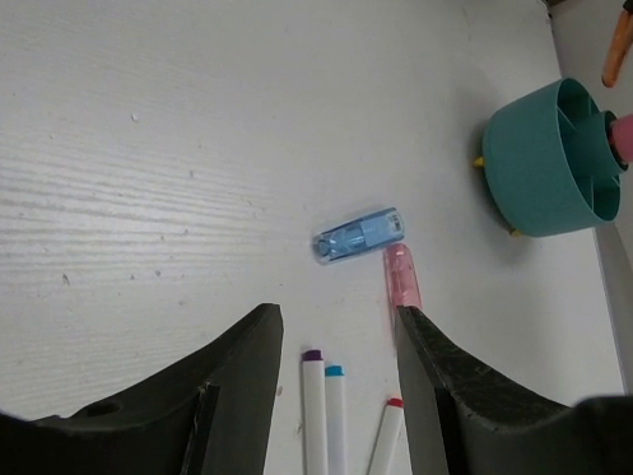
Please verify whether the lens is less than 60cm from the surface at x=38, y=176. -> yep
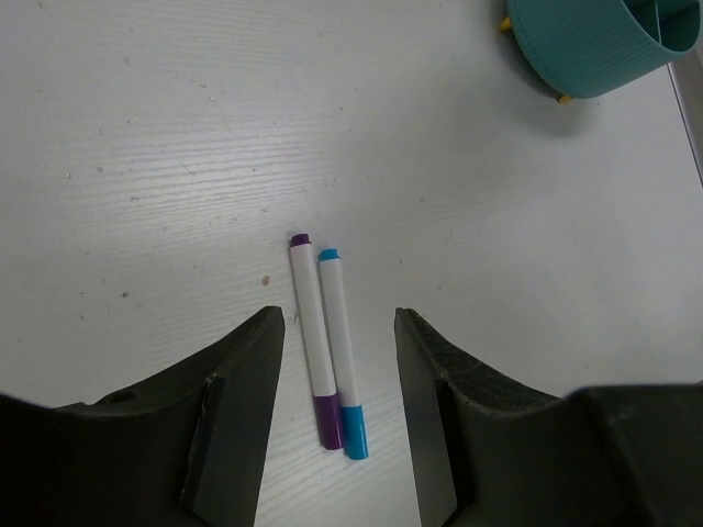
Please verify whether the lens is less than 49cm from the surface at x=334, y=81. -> yep
